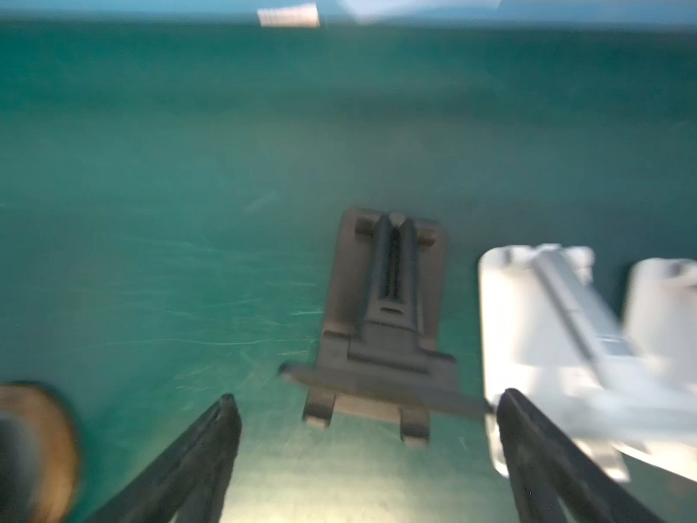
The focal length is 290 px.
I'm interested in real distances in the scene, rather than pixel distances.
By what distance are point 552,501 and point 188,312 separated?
0.655 feet

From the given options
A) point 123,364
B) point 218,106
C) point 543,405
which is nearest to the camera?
point 543,405

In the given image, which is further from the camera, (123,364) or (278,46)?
(278,46)

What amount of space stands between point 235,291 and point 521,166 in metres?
0.210

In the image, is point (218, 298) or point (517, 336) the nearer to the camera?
point (517, 336)

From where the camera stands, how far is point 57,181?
21.7cm

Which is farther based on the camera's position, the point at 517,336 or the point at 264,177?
the point at 264,177

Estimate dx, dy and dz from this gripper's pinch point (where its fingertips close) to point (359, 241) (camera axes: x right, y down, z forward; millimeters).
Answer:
(3, -60, 96)

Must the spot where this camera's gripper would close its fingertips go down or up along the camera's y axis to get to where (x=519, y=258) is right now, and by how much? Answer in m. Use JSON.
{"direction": "up", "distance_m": 0.049}

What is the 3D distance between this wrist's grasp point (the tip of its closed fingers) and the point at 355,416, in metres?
0.095

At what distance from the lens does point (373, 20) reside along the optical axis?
217 millimetres

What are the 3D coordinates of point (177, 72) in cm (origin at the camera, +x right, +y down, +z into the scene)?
(-12.8, -13.2, 22.1)

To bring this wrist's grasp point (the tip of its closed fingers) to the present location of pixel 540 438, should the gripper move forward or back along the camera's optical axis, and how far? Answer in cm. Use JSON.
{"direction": "back", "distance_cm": 2.4}

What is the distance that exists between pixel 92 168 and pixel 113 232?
0.161 feet

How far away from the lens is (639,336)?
17.3 cm

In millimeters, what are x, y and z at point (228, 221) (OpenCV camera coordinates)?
(-82, -26, 203)

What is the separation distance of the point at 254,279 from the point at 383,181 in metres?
0.107

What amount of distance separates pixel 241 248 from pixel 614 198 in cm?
25.5

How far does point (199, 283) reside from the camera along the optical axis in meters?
0.199

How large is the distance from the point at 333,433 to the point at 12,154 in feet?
0.964

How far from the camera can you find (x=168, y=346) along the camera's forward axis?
19.4 cm

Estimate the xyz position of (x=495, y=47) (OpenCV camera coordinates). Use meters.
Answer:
(0.110, -0.148, 0.209)

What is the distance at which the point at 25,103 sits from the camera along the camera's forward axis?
22.6 cm

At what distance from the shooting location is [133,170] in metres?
0.214

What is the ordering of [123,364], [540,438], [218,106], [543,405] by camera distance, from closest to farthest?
1. [540,438]
2. [543,405]
3. [123,364]
4. [218,106]

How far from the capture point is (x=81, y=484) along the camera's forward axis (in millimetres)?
186

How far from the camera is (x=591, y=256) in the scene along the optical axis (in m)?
0.187
